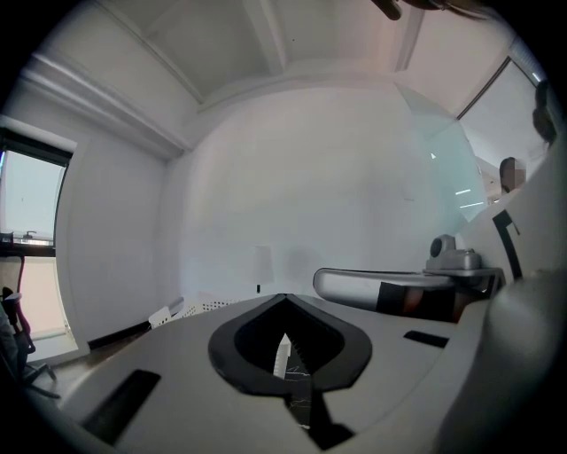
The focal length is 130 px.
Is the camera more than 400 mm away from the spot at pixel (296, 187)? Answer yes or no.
Yes.
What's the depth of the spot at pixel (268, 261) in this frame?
63.5 cm.
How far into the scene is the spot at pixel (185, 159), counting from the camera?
112.3 cm.
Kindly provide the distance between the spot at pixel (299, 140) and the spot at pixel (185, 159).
117.1 cm.
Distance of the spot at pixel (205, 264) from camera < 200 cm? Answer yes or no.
Yes.
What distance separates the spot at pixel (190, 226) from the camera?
102.8 cm.
